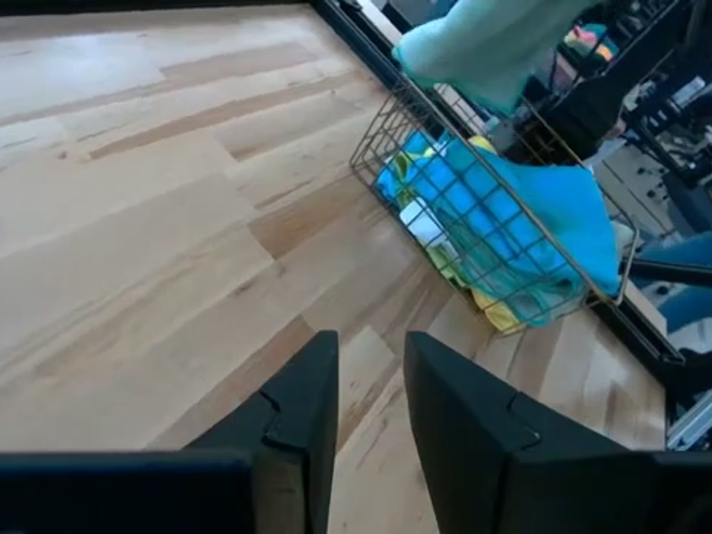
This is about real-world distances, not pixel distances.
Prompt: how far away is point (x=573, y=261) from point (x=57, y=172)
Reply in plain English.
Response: 39.4 cm or so.

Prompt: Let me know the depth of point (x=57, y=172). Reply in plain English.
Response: Around 30.9 cm.

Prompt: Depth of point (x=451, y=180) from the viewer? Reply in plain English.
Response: I'd say 45.0 cm.

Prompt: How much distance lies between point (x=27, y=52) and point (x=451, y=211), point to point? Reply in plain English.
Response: roughly 37.3 cm

